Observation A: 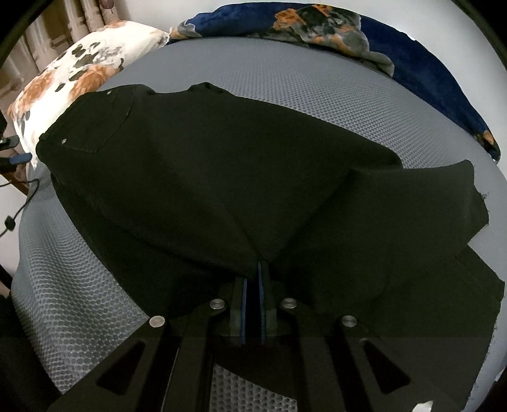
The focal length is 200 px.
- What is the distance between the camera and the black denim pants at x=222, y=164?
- approximately 13.9 cm
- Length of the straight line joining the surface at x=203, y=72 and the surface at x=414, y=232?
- approximately 35.2 cm
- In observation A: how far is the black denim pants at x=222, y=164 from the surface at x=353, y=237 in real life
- approximately 10.3 cm
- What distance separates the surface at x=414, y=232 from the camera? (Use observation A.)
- approximately 10.4 cm
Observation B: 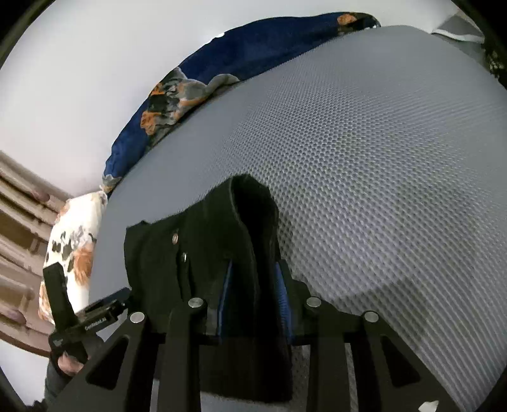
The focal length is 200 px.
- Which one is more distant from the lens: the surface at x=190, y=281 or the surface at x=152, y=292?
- the surface at x=152, y=292
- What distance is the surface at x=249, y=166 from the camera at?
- approximately 22.8 cm
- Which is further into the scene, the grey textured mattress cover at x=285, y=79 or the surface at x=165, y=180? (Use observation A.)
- the grey textured mattress cover at x=285, y=79
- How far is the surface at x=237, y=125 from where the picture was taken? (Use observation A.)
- approximately 15.6 cm
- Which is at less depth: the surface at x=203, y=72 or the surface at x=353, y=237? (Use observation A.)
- the surface at x=353, y=237
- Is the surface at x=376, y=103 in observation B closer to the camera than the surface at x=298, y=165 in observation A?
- no
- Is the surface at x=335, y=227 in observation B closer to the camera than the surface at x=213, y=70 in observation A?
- yes
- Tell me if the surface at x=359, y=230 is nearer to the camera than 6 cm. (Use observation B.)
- no
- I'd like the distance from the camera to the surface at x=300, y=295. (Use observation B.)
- approximately 8.4 cm
